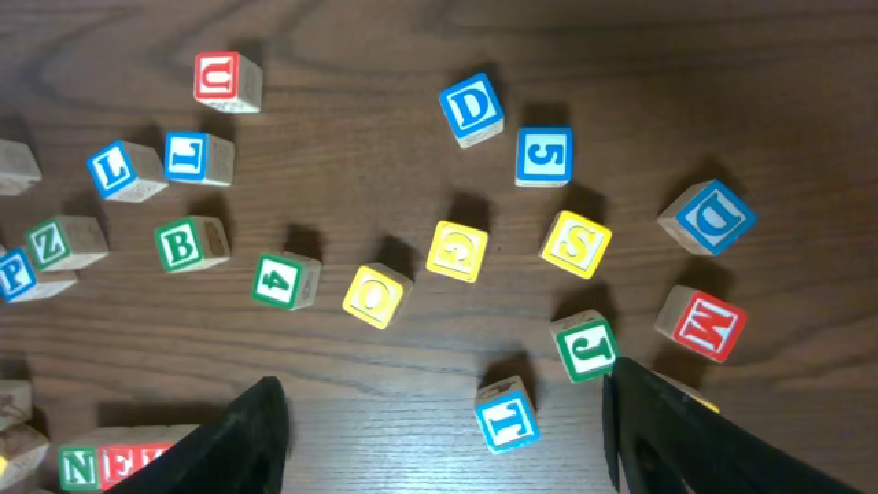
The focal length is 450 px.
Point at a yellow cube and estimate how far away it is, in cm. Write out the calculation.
Position in the image: (578, 240)
Opposite edges: (550, 231), (602, 256)
Apparent size = sqrt((602 - 550)**2 + (256 - 231)**2) = 58 px
True size ~ 3.1 cm
Depth = focal length * true size / apparent size = 450 * 3.1 / 58 = 24.1 cm
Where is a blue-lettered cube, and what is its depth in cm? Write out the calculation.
Position in the image: (199, 153)
Opposite edges: (197, 182), (201, 133)
Apparent size = sqrt((201 - 197)**2 + (182 - 133)**2) = 49 px
True size ~ 3.1 cm
Depth = focal length * true size / apparent size = 450 * 3.1 / 49 = 28.5 cm
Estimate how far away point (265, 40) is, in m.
0.307
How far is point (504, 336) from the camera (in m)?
0.284
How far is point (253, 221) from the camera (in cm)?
31.0
